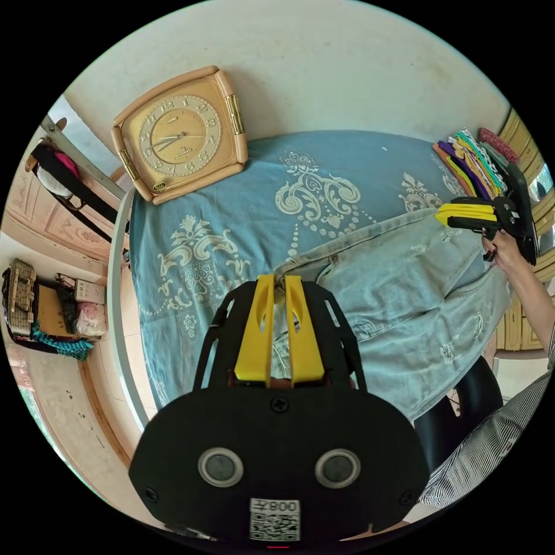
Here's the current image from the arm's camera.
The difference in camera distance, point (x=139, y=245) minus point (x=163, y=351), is 0.06 meters.
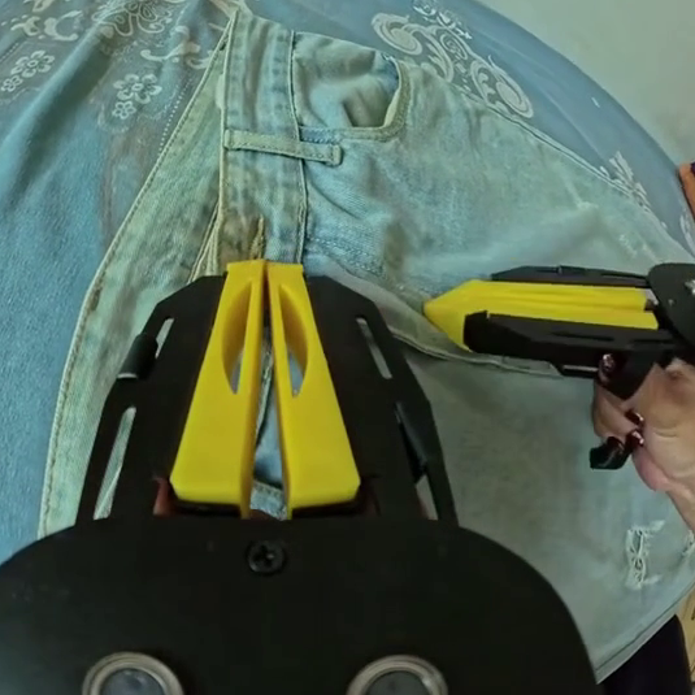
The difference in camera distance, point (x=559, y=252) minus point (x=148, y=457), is 0.23 meters.
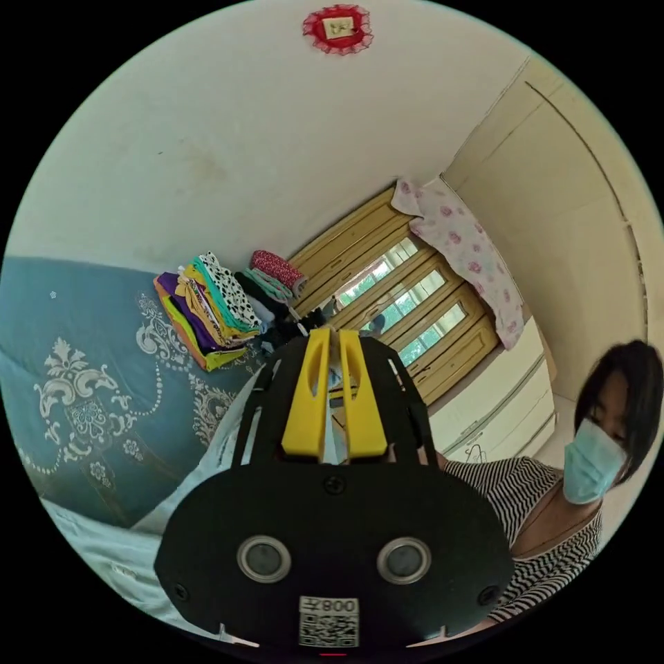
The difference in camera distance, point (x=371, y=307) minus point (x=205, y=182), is 1.04 meters.
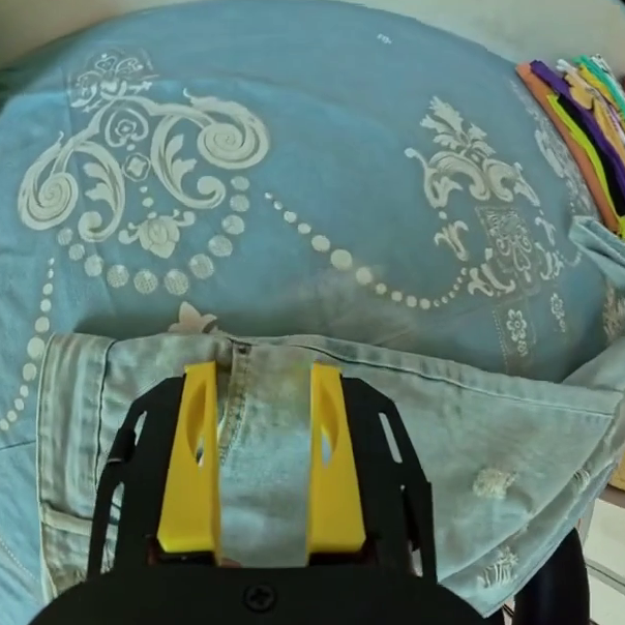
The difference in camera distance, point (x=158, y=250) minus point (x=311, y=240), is -0.03 meters.
